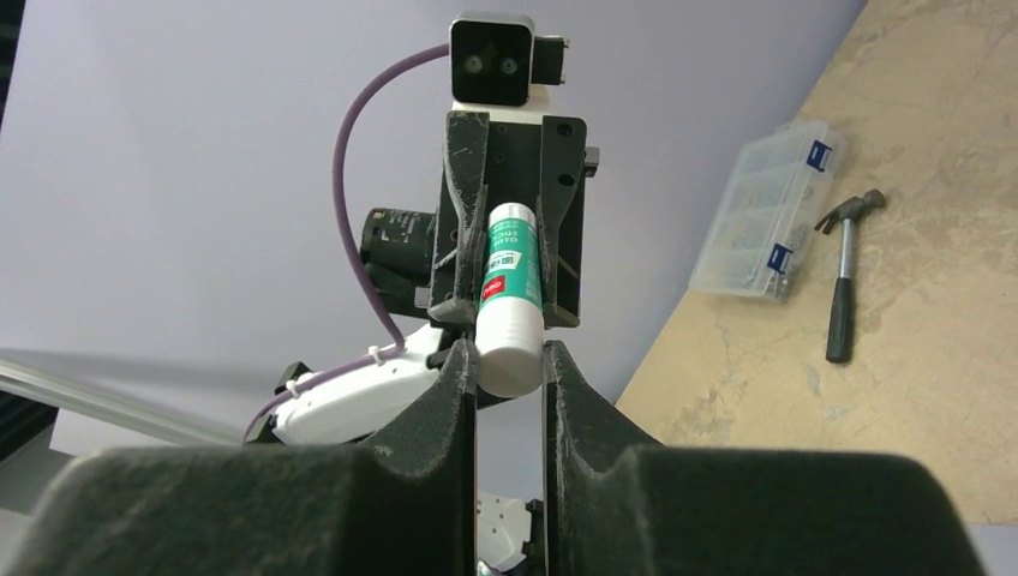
Q: Please tell me whether the black handle or the glue stick is farther from the camera. Answer in JSON.
A: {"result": "black handle"}
Q: Not the length, the width: how wide is the glue stick in m? Answer in JSON.
A: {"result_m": 0.018}
